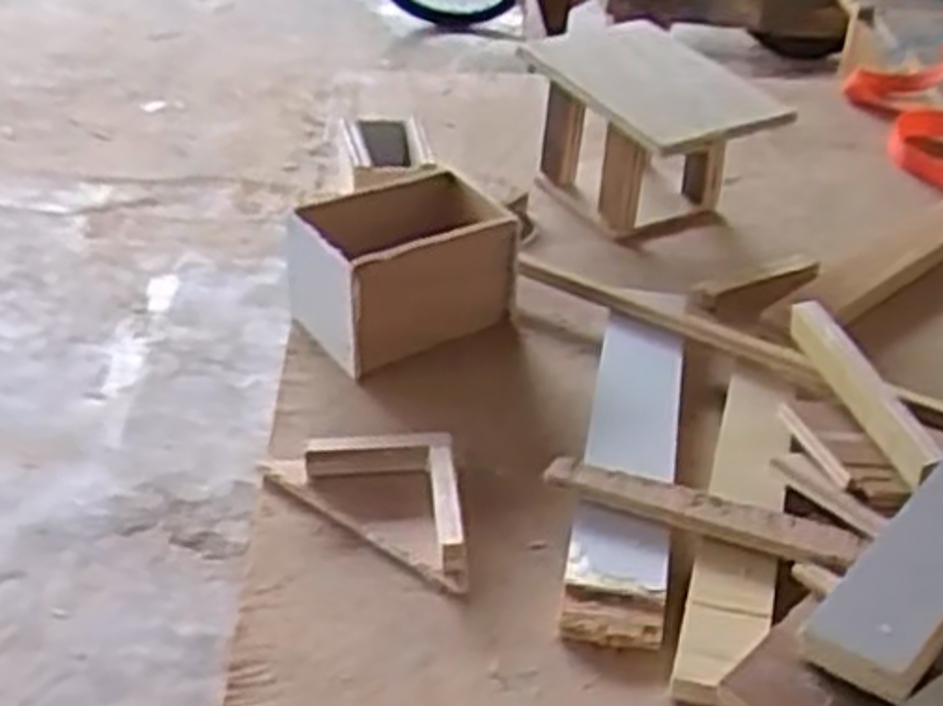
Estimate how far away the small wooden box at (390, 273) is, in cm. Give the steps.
Edges: (288, 296), (522, 228)
Physical size ≈ 14.4 cm
Size in pixels = √((522 − 288)² + (296 − 228)²) = 244 px
Focal length ≈ 1210 px
Depth = focal length × physical size ÷ size in pixels = 1210 × 14.4 ÷ 244 = 71.4 cm
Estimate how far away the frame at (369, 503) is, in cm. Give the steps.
Edges: (260, 463), (467, 590)
Physical size ≈ 12.0 cm
Size in pixels = √((467 − 260)² + (590 − 463)²) = 243 px
Depth = focal length × physical size ÷ size in pixels = 1210 × 12.0 ÷ 243 = 59.8 cm
